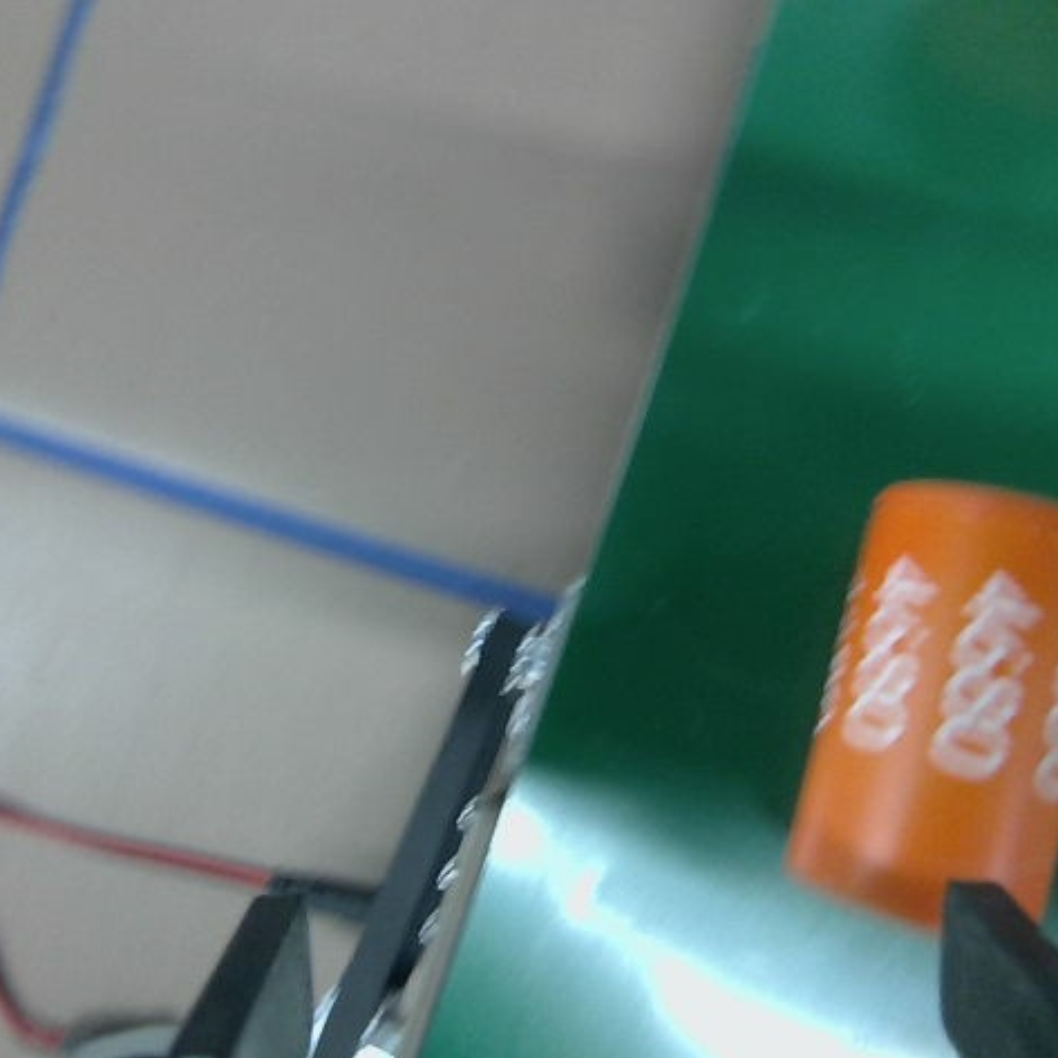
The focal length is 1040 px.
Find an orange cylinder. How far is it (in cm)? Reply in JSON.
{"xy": [980, 616], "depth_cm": 18.8}
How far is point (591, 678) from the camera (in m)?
0.235
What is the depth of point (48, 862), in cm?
33.5
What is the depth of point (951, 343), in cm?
22.8
